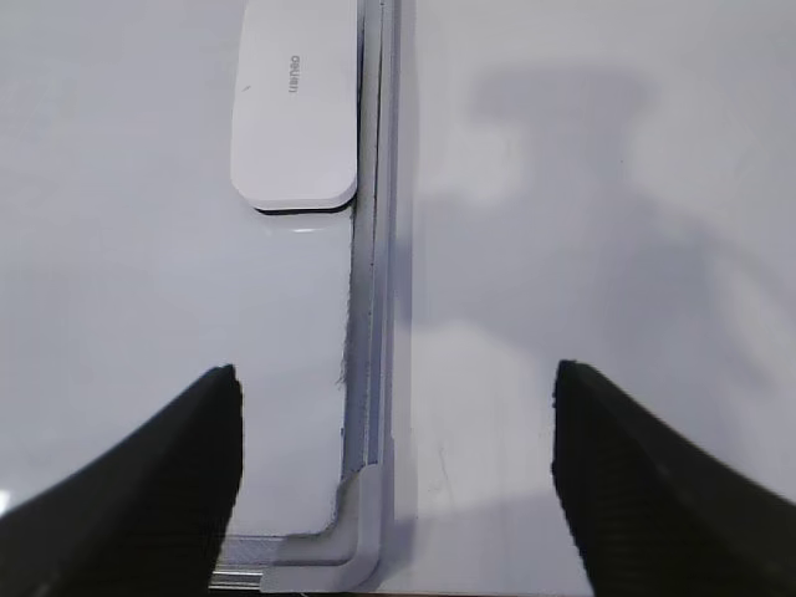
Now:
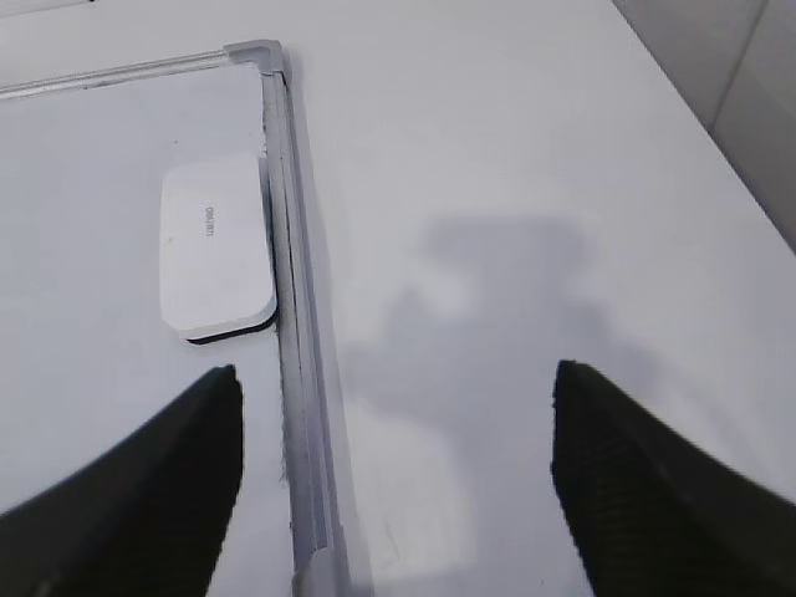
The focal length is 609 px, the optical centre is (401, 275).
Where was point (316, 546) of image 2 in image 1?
[366, 461]
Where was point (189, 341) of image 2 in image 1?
[259, 211]
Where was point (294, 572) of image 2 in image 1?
[340, 480]
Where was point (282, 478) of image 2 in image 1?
[340, 381]
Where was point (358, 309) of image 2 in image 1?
[444, 207]
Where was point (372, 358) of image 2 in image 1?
[451, 268]
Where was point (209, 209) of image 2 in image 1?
[295, 58]
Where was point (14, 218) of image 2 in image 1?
[78, 27]
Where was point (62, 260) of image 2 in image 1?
[128, 88]
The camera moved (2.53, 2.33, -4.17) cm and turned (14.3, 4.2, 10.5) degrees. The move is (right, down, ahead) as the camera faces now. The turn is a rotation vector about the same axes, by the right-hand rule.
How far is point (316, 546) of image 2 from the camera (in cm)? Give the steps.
Match in image 1: (366, 461)
Lens distortion: small
With the camera's turn undone = (366, 461) rotated by (-14.3, -4.2, -10.5) degrees = (368, 654)
Parallax in y = 654 - 546 = 108 px
Pixels from centre = 654 - 275 = 379 px
Depth = (focal length * move down - pixels from centre * move ahead) / parallax = (609 * 2.33 - 379 * (-4.17)) / 108 = (1418.97 - (-1580.43)) / 108 = 2999.4 / 108 = 27.8 cm
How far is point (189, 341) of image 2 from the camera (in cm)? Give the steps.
Match in image 1: (259, 211)
Lens distortion: small
With the camera's turn undone = (259, 211) rotated by (-14.3, -4.2, -10.5) degrees = (214, 396)
Parallax in y = 396 - 341 = 55 px
Pixels from centre = 396 - 275 = 121 px
Depth = (focal length * move down - pixels from centre * move ahead) / parallax = (609 * 2.33 - 121 * (-4.17)) / 55 = (1418.97 - (-504.57)) / 55 = 1923.54 / 55 = 35.0 cm
